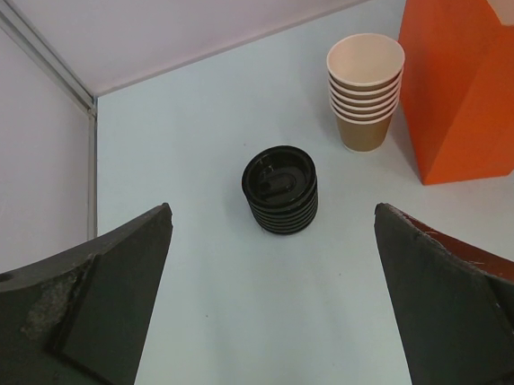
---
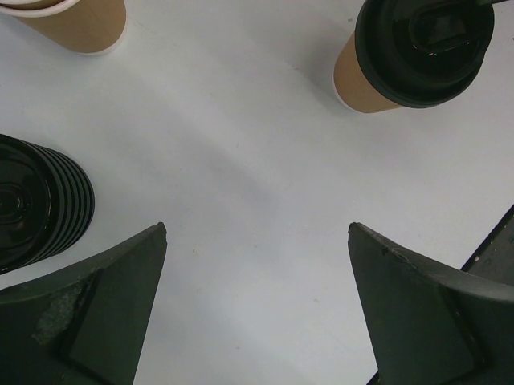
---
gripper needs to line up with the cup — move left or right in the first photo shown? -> Right
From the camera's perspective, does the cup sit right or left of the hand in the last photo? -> Right
